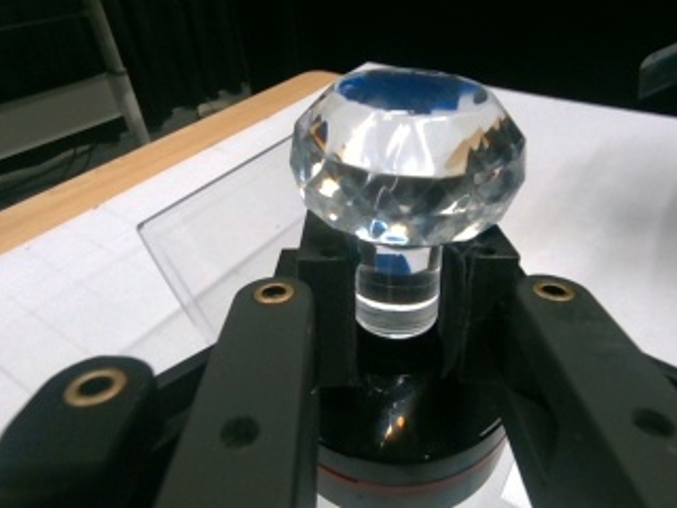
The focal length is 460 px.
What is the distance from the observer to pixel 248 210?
0.732 ft

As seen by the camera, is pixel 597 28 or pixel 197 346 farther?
pixel 597 28

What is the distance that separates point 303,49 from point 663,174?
1.003 meters

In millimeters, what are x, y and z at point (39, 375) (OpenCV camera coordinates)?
(-154, 63, 246)

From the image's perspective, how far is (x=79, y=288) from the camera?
0.297 m

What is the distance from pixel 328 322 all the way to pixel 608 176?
371 millimetres

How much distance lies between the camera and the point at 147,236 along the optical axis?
0.188 m

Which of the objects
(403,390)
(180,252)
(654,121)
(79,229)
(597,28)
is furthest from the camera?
(597,28)

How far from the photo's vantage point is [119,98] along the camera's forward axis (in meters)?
1.682

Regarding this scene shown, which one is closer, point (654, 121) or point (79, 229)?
point (79, 229)

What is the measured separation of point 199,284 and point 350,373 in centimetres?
13.6

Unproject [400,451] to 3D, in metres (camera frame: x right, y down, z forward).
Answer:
(0.012, 0.037, 0.085)

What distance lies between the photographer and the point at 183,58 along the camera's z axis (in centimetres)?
184.0

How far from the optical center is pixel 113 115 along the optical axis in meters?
1.704

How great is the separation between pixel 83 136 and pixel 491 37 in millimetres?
1484

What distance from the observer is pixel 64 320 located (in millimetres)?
276

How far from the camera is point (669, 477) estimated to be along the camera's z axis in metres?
0.043
